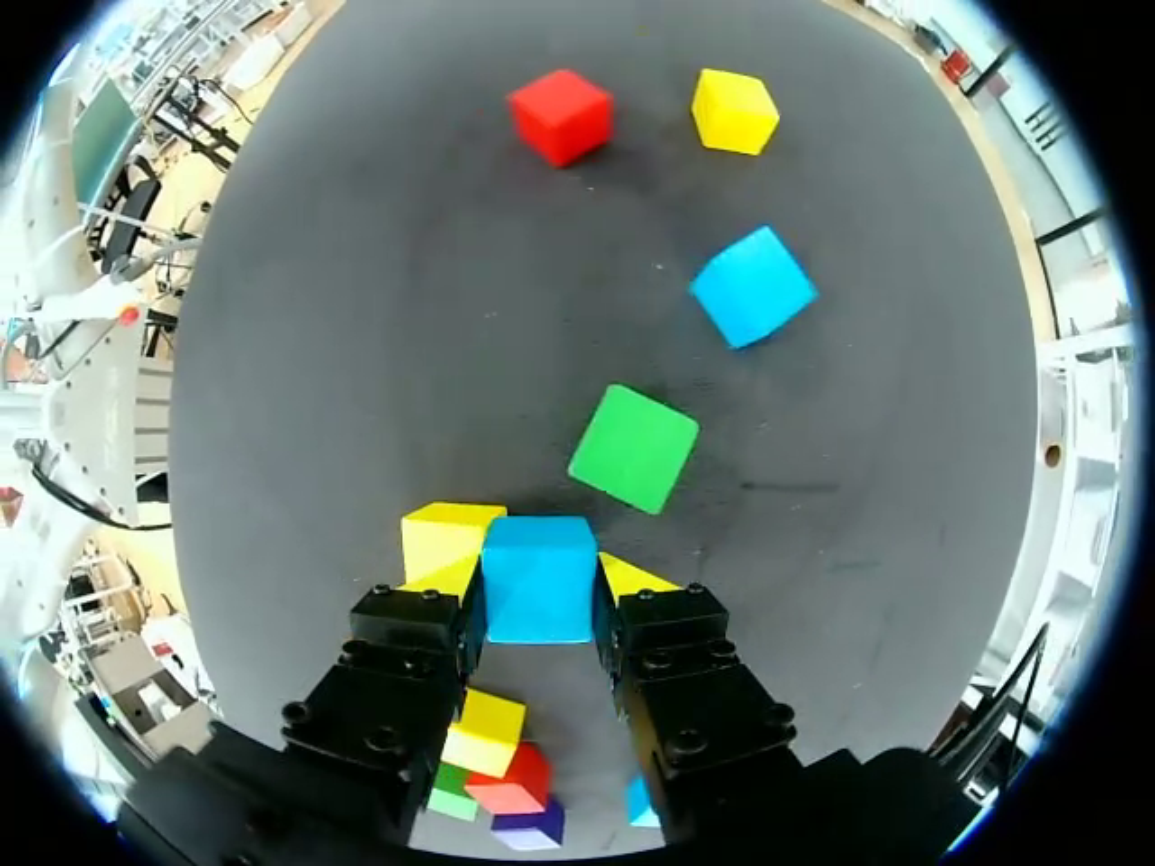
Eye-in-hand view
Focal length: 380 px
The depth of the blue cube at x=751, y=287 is 10.5 centimeters.
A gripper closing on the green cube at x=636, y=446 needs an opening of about 2.9 centimeters.
